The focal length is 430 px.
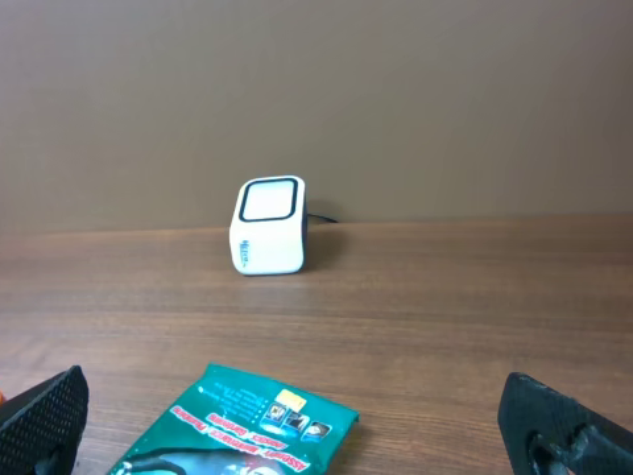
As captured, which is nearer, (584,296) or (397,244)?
(584,296)

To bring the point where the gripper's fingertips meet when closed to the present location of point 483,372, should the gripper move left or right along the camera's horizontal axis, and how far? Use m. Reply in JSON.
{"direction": "right", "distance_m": 0.137}

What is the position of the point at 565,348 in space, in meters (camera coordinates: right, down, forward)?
(0.203, 0.091, 0.360)

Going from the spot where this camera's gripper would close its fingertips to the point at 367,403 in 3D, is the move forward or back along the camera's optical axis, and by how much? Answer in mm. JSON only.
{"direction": "forward", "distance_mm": 234}

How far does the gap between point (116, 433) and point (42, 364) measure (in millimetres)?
150

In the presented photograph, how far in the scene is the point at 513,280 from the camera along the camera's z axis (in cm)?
45.7

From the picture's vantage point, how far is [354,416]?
0.296m

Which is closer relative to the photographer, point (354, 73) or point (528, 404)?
point (528, 404)

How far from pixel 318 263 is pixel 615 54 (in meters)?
0.413

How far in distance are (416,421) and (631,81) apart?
18.36 inches

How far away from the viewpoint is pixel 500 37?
505mm

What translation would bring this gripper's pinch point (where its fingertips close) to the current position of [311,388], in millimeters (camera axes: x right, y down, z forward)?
(1, 88, 254)

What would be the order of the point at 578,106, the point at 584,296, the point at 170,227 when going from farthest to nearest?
1. the point at 170,227
2. the point at 578,106
3. the point at 584,296

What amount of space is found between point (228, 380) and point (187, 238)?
0.364 m

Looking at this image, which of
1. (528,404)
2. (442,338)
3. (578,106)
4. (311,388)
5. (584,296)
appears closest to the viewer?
(528,404)

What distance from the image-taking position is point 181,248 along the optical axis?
62.7cm

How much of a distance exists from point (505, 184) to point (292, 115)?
0.988 ft

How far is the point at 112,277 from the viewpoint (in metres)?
0.568

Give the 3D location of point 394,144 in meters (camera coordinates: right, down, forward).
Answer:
(0.105, -0.125, 0.582)

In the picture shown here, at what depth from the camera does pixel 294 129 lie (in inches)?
23.44

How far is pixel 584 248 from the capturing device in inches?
19.69

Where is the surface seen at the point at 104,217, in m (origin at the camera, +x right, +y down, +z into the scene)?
(-0.366, -0.035, 0.719)

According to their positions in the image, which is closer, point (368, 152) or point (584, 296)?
point (584, 296)

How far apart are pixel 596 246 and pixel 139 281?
0.558m

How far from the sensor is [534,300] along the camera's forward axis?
42.3cm

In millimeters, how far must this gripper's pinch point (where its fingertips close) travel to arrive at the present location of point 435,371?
287

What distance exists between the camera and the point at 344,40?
533mm
